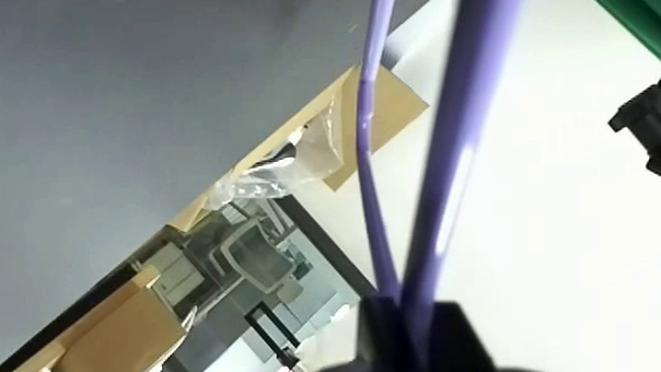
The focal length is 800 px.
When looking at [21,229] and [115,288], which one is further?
[115,288]

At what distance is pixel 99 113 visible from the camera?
0.253 metres

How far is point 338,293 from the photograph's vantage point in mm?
3555

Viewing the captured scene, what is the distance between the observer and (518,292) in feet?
8.916

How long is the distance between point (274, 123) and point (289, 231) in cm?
301.3

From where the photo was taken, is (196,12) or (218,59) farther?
(218,59)

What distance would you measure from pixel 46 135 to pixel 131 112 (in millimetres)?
50

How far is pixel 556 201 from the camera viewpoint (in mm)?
2517

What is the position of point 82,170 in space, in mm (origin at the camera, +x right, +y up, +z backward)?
(-91, 6, -290)

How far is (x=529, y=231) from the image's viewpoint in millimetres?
2597

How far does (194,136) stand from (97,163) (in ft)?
0.311

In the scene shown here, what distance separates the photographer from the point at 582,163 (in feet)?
7.981

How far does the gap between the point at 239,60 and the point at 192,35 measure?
75 millimetres

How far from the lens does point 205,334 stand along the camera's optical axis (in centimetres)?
355.6

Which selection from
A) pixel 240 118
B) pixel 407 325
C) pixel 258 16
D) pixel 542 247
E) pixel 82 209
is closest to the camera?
pixel 407 325

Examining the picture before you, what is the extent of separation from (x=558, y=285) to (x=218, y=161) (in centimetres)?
233.1

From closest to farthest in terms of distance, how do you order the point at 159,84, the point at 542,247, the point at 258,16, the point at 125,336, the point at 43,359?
the point at 159,84 < the point at 258,16 < the point at 43,359 < the point at 125,336 < the point at 542,247

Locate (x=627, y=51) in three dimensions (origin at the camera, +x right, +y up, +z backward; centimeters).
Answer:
(77.7, 34.7, -222.9)

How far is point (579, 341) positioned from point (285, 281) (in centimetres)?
133.9

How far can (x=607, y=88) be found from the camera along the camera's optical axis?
229.8 centimetres

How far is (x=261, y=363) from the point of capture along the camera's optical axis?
358.7cm

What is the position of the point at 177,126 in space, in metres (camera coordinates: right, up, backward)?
(-0.066, 0.025, -0.345)

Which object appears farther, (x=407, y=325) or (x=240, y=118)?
(x=240, y=118)
